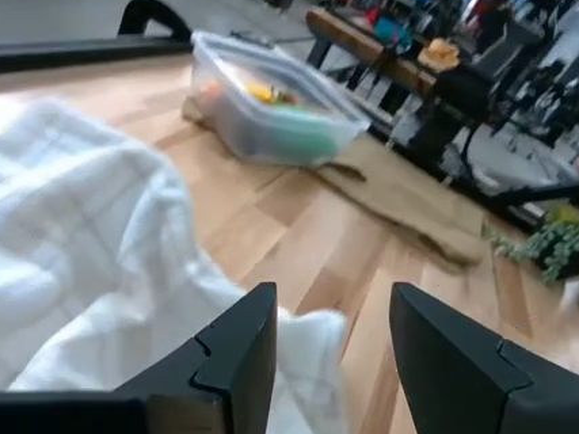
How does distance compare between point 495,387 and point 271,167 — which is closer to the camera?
point 495,387

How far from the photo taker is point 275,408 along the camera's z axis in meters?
0.213

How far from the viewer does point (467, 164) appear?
2.321 ft

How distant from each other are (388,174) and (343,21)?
56.42 inches

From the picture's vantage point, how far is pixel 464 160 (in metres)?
0.704

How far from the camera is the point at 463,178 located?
2.227 ft

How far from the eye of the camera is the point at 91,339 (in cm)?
18.1

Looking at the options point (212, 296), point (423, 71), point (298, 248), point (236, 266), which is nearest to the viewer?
point (212, 296)

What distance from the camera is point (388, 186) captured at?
0.566m

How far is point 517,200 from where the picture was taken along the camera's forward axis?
674mm

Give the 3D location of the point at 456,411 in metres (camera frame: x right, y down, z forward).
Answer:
(0.028, 0.032, 0.071)

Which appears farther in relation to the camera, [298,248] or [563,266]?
[563,266]

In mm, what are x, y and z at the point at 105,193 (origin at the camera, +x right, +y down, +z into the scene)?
(-95, -12, 229)

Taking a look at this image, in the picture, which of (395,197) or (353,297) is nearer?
(353,297)

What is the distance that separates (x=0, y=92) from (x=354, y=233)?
32.8 centimetres

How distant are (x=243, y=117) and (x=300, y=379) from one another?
26.3 centimetres

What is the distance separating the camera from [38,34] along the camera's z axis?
96.99 inches

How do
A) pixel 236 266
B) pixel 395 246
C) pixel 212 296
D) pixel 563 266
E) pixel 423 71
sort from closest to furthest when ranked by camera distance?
pixel 212 296
pixel 236 266
pixel 395 246
pixel 563 266
pixel 423 71

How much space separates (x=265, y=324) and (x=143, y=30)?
629 mm

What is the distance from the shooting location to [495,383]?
60mm

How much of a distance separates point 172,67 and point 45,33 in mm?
2459

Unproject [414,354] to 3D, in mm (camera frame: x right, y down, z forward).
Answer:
(25, 28, 88)

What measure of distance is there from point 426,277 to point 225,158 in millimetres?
232
